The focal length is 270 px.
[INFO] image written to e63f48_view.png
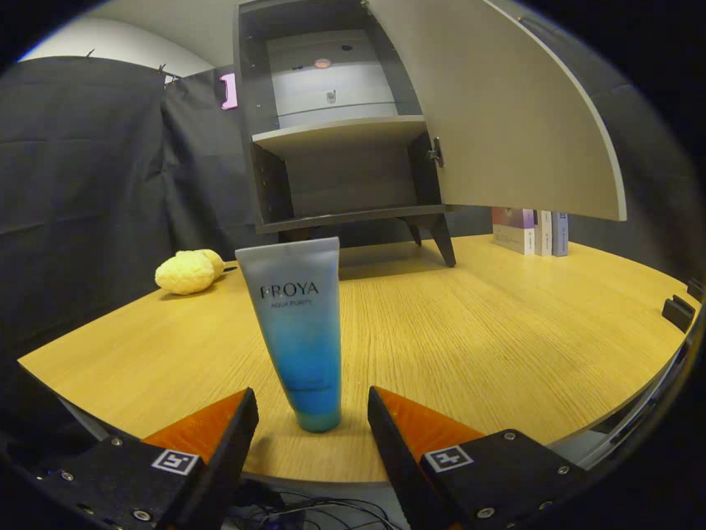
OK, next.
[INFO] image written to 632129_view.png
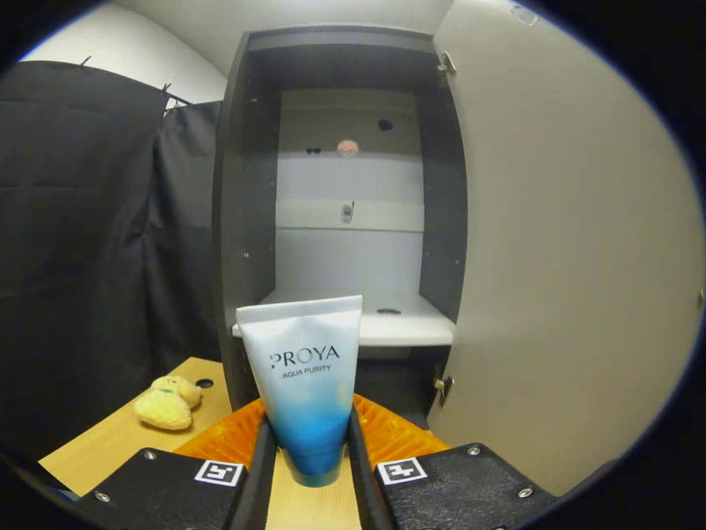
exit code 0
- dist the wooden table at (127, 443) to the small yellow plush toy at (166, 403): 15.6 centimeters
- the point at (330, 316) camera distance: 9.9 centimeters
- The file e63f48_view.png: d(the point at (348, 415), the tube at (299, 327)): 9.3 centimeters
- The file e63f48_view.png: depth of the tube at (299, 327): 10.7 centimeters
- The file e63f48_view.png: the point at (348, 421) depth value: 14.4 centimeters
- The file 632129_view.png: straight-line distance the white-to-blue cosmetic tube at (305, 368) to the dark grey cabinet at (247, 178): 38.4 centimeters
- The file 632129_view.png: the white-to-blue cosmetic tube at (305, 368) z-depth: 9.4 centimeters
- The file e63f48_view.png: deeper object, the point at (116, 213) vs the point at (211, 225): the point at (211, 225)
